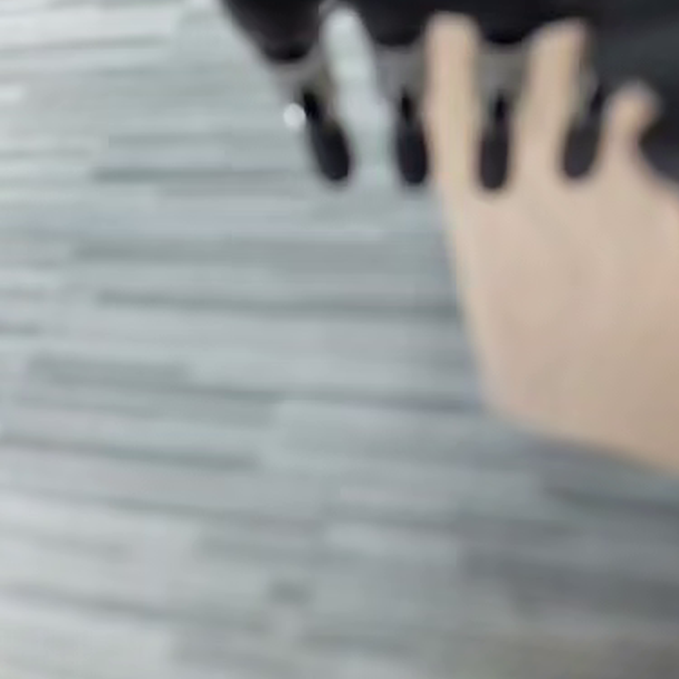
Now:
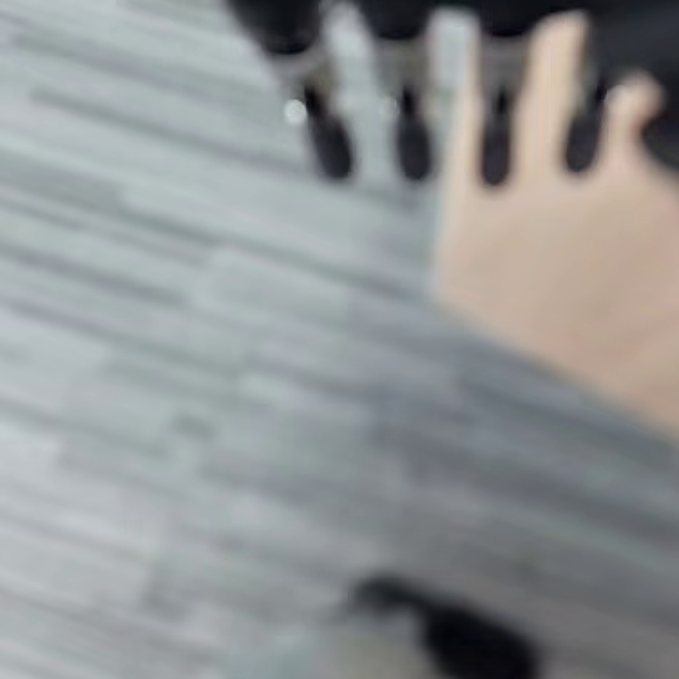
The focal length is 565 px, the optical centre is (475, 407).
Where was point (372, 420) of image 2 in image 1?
[463, 551]
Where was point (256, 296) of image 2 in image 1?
[324, 442]
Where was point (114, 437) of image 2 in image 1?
[218, 618]
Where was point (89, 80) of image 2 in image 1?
[144, 272]
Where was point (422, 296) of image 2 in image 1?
[487, 404]
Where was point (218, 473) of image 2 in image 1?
[320, 638]
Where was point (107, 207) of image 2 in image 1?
[178, 388]
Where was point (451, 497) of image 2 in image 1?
[565, 622]
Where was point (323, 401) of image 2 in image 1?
[409, 539]
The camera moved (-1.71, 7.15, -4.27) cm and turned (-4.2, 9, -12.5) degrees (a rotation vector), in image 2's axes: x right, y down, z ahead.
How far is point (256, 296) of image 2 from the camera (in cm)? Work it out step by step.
In image 1: (324, 442)
Lens distortion: small
Without the rotation = (324, 442) rotated by (4.2, -9, 12.5) degrees = (225, 356)
Shift in y = 356 - 296 = 60 px
Pixels from centre = 356 - 407 = -51 px
Depth = (focal length × move down - pixels from centre × move ahead) / shift = (565 × 7.15 - (-51) × (-4.27)) / 60 = (4039.75 - 217.77) / 60 = 3821.98 / 60 = 63.7 cm
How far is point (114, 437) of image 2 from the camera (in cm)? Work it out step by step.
In image 1: (218, 618)
Lens distortion: small
Without the rotation = (218, 618) rotated by (4.2, -9, 12.5) degrees = (70, 515)
Shift in y = 515 - 437 = 78 px
Pixels from centre = 515 - 407 = 108 px
Depth = (focal length × move down - pixels from centre × move ahead) / shift = (565 × 7.15 - 108 × (-4.27)) / 78 = (4039.75 - (-461.16)) / 78 = 4500.91 / 78 = 57.7 cm
